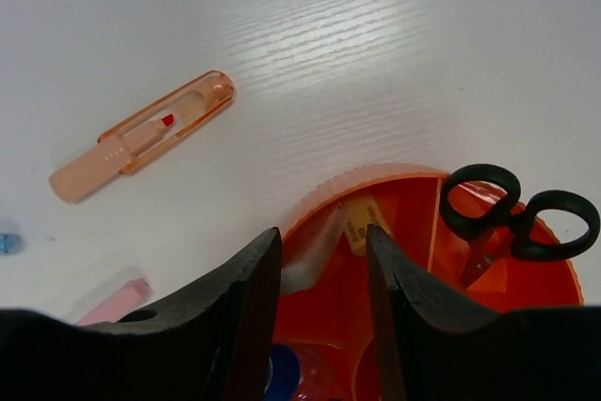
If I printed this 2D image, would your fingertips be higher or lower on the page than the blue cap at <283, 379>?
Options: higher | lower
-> higher
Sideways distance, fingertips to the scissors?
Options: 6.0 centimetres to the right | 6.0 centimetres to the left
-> 6.0 centimetres to the right
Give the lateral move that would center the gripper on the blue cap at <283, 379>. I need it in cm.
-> 1.5 centimetres to the left
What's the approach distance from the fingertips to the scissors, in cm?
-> 1.1 centimetres
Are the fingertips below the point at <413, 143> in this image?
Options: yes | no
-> yes
